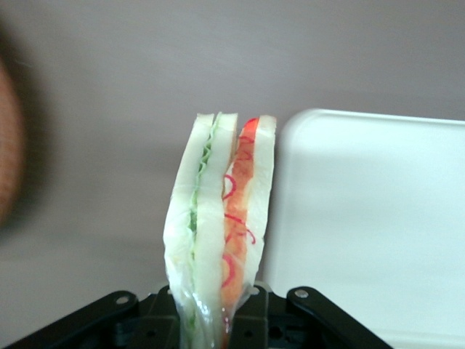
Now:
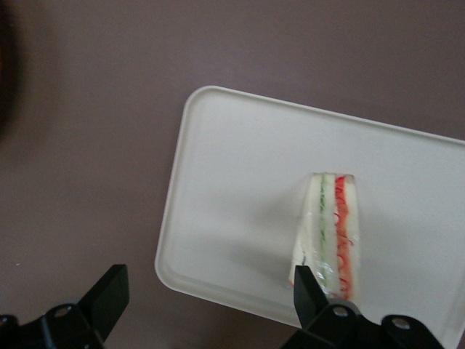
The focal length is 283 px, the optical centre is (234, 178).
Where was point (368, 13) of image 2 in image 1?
out of view
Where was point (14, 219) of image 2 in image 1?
[81, 299]
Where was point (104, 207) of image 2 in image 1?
hidden
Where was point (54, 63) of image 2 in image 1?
[103, 106]
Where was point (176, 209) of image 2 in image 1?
[285, 256]
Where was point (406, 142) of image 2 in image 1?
out of view
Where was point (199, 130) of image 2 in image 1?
[308, 163]
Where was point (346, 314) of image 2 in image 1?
on the gripper
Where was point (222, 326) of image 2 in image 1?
out of view
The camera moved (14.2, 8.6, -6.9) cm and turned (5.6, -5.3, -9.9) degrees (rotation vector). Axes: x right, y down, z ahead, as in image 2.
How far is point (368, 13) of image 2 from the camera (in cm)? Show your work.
Match in image 1: out of view, so can't triangulate
Depth by eye ≈ 30.2 cm
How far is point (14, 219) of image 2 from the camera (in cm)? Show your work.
Match in image 1: (81, 299)
Lens distortion: small
With the camera's turn undone = (81, 299) rotated by (-5.6, 5.3, 9.9) degrees = (87, 300)
Parallax in y = 300 − 219 = 81 px
Pixels from centre = 300 − 178 = 122 px
Depth = (focal length × move down − pixels from centre × move ahead) / parallax = (283 × 8.6 − 122 × (-6.9)) / 81 = (2433.8 − (-841.8)) / 81 = 3275.6 / 81 = 40.4 cm
